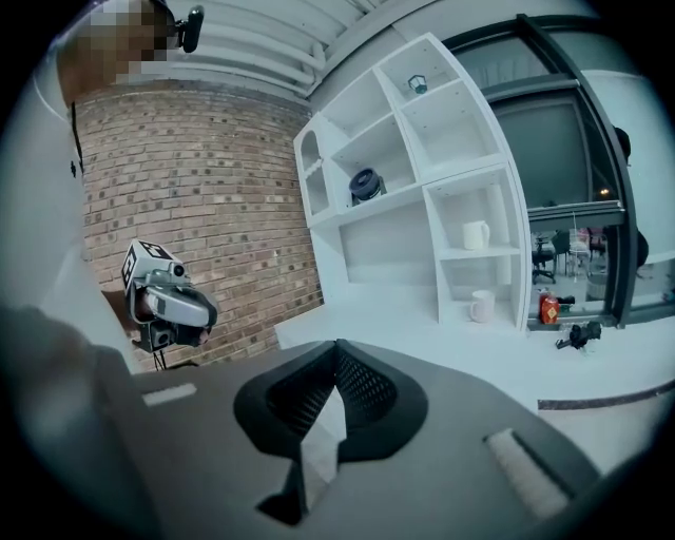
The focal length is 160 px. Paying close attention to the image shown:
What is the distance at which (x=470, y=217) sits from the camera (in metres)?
0.60

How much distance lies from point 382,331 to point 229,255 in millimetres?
852

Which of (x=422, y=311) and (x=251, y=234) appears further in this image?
(x=251, y=234)

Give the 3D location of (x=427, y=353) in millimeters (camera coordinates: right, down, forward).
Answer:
(257, 254, 391)

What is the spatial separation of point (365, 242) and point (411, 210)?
35.9 cm

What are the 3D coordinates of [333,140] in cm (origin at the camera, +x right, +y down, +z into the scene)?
(-2.8, -72.0, 77.9)

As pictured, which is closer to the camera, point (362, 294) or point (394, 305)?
point (394, 305)

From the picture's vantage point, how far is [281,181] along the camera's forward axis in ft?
3.29

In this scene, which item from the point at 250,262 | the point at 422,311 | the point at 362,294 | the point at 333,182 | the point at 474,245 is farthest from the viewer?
the point at 362,294

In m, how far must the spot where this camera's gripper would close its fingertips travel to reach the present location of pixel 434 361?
0.42

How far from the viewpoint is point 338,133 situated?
2.649ft

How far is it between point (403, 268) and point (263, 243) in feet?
2.78

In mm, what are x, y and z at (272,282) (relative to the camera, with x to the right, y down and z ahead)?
(-409, 100, 943)

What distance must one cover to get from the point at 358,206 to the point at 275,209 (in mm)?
583

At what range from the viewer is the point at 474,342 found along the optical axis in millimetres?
359

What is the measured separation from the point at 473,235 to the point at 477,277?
0.33 m

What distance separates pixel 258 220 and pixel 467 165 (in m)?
1.03

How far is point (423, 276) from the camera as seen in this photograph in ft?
2.63

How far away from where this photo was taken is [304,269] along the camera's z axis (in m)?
1.10

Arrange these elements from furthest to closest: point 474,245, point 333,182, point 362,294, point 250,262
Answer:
1. point 362,294
2. point 250,262
3. point 333,182
4. point 474,245

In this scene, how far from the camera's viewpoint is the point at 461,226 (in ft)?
2.08

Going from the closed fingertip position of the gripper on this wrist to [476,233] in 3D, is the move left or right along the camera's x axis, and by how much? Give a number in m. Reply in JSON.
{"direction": "right", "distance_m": 0.466}

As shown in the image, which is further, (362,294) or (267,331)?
(362,294)

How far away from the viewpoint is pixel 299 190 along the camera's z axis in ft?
3.61

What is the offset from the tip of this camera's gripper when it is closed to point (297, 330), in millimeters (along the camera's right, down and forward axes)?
(-188, 257, 614)

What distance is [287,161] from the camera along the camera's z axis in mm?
1034

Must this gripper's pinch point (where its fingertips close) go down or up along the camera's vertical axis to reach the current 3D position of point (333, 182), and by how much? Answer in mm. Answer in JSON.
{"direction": "up", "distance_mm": 477}
